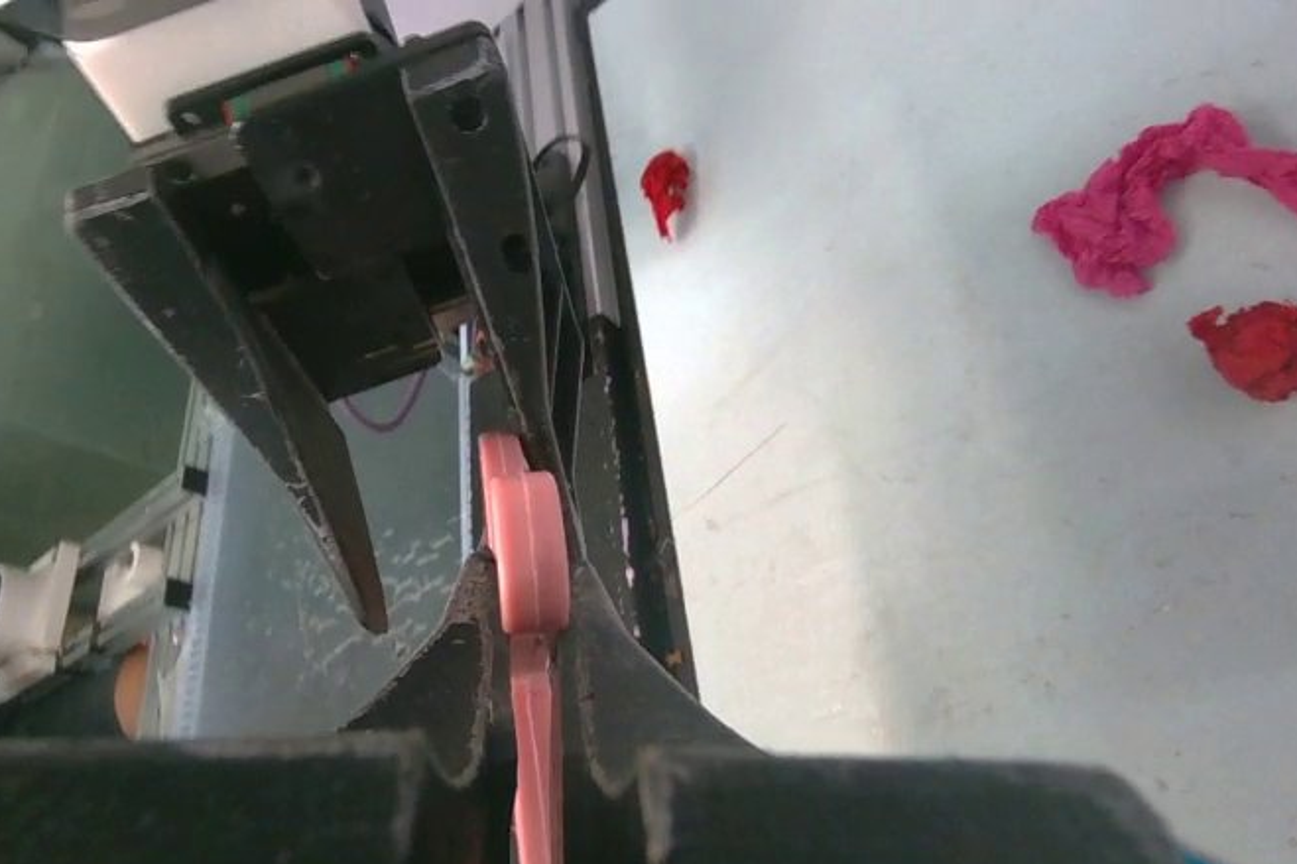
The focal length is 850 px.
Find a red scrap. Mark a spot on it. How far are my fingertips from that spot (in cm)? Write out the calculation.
Where the fingertips would meet: pixel (537, 569), depth: about 14.9 cm
Red scrap: pixel (1266, 343), depth: about 26.8 cm
Forward = object depth - fingertip depth = 26.8 - 14.9 = 11.9 cm
Right of the fingertips: about 23.1 cm
Down from the fingertips: about -5.8 cm
Straight-line distance = sqrt(forward^2 + right^2 + down^2) = sqrt(11.9^2 + 23.1^2 + (-5.8)^2) = 26.6 cm
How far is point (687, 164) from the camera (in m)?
0.513
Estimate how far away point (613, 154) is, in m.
0.582
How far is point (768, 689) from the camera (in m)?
0.378
